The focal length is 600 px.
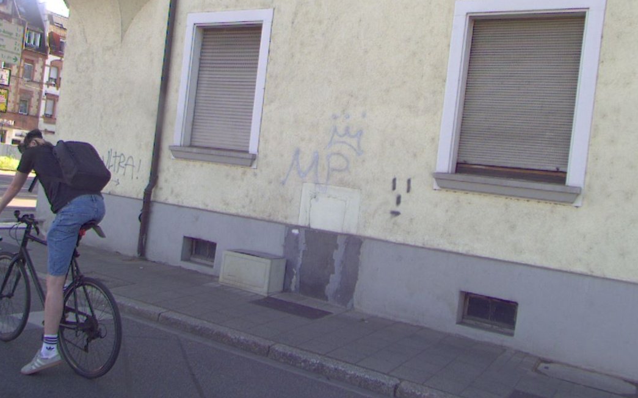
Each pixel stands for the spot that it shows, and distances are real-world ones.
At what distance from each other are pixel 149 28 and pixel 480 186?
5.61 meters

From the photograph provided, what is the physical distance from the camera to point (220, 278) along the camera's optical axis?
779 cm

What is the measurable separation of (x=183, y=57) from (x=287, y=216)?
290cm

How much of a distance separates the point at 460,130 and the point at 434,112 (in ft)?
1.18

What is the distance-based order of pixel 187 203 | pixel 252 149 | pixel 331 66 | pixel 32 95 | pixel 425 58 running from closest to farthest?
1. pixel 425 58
2. pixel 331 66
3. pixel 252 149
4. pixel 187 203
5. pixel 32 95

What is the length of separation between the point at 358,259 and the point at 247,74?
3046 millimetres

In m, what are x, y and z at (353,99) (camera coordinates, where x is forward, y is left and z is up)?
(7.45, -0.42, 1.19)

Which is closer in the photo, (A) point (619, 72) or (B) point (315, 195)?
(A) point (619, 72)

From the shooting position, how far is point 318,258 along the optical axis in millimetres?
7504

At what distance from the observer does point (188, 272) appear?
27.3 ft

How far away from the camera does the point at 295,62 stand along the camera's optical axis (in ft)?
25.7

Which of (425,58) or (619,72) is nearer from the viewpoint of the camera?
(619,72)

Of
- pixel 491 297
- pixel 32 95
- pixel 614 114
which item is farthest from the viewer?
pixel 32 95

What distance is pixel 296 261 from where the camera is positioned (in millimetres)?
7697

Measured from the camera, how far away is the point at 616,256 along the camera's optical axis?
19.8 ft

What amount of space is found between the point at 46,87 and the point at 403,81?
66767 millimetres

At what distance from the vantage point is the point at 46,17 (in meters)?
66.0

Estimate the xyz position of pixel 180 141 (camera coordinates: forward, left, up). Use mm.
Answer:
(8771, 2042, 822)

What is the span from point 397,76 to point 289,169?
1807 millimetres

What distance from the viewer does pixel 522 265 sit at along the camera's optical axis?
641 centimetres

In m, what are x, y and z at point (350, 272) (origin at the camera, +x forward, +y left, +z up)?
(7.29, -0.37, -0.85)

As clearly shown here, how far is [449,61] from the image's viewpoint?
270 inches

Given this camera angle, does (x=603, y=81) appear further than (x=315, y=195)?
No
